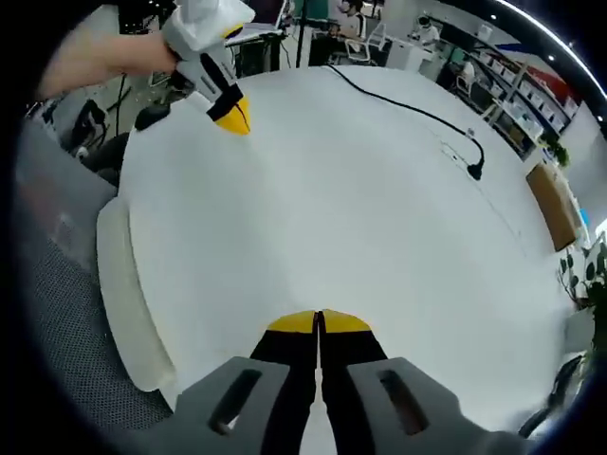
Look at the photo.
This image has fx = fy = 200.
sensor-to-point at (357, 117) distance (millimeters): 373
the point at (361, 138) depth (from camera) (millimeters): 329
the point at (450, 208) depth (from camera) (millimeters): 263
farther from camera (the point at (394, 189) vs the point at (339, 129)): point at (339, 129)
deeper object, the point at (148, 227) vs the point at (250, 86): point at (250, 86)
